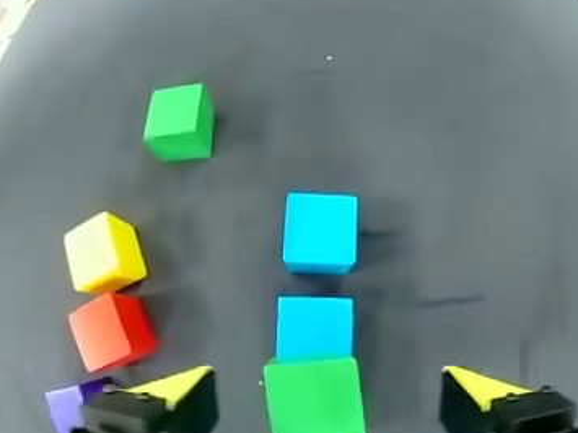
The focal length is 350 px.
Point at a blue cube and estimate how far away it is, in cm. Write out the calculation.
Pixel: (321, 222)
Edge pixels: (285, 232), (355, 235)
Apparent size = sqrt((355 - 285)^2 + (235 - 232)^2) = 70 px
Actual size ≈ 2.9 cm
Depth = focal length * actual size / apparent size = 350 * 2.9 / 70 = 14.5 cm
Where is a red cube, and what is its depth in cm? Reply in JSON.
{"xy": [111, 328], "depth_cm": 12.6}
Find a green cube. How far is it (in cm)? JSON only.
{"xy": [179, 119], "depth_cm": 14.9}
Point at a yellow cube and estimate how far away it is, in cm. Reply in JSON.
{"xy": [105, 254], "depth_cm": 13.2}
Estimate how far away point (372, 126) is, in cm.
18.7
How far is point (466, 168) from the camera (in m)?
0.187
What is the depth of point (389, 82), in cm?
19.5
